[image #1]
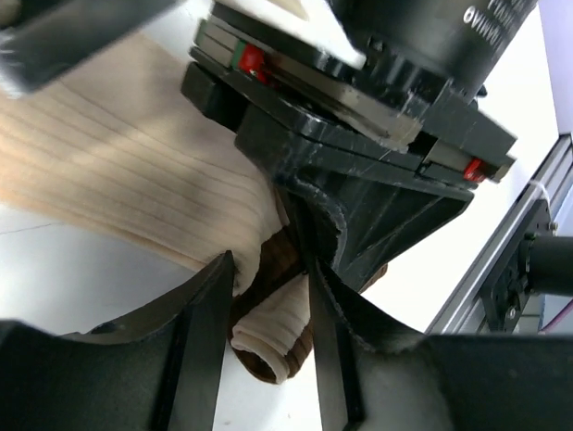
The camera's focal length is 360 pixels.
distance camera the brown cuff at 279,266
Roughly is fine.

About 18 cm from the camera.

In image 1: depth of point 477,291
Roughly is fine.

I'd say 33 cm.

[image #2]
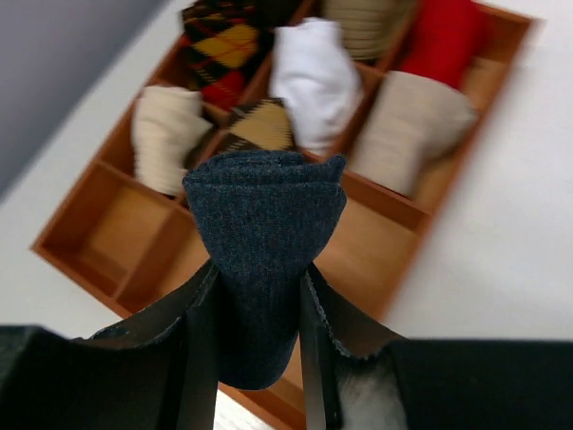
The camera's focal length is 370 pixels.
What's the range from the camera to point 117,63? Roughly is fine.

It's 40 cm away.

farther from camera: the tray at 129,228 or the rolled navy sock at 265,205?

The tray sits farther back.

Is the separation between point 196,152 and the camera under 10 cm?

no

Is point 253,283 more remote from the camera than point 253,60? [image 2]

no

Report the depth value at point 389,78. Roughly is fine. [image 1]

Roughly 7 cm from the viewpoint.

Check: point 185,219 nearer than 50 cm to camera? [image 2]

yes

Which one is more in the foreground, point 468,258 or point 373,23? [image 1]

I'd say point 373,23.

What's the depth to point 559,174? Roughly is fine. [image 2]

Somewhere near 29 cm.

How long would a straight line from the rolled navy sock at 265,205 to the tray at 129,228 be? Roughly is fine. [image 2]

About 26 cm, straight-line.

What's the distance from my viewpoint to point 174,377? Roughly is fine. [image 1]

It's about 7 cm away.

